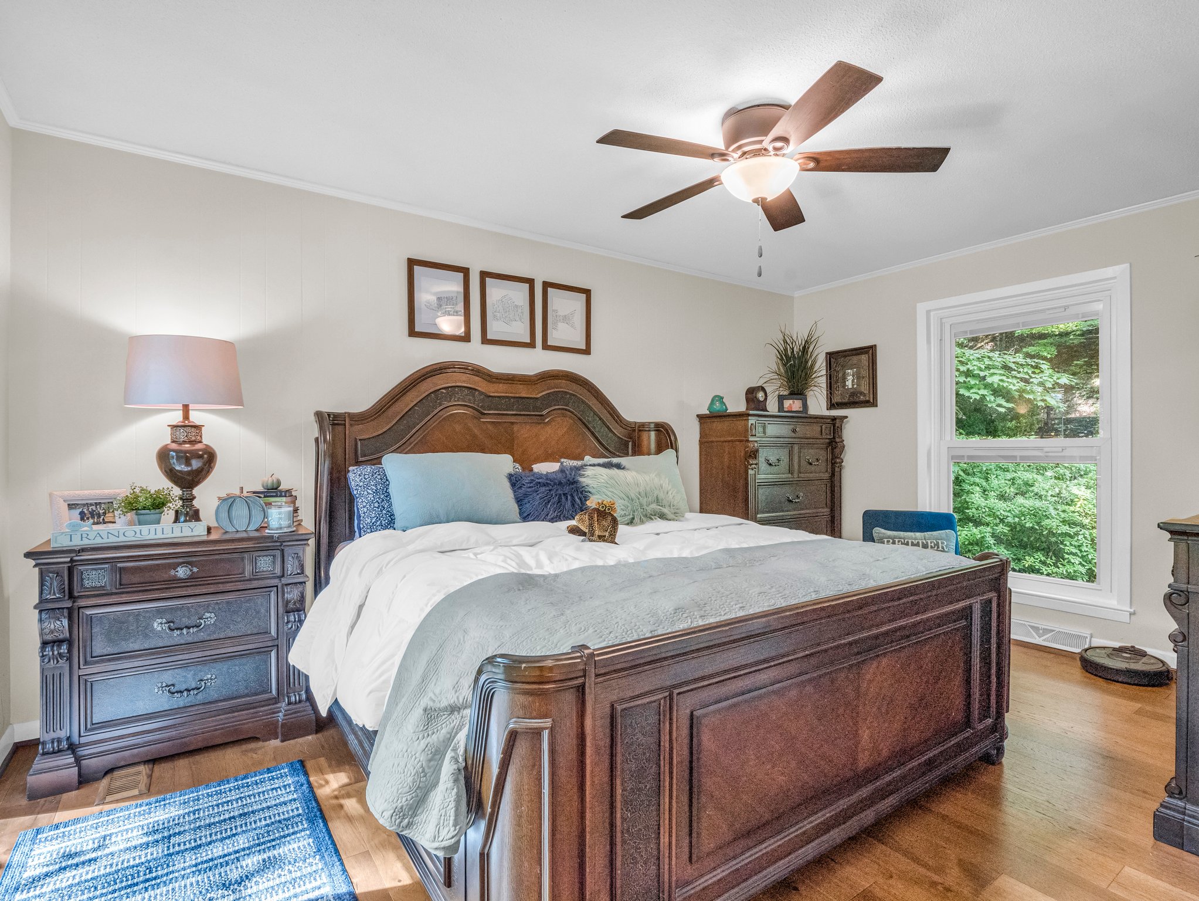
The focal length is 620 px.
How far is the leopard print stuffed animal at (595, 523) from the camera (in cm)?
251.0
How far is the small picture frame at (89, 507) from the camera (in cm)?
237.7
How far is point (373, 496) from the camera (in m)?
2.78
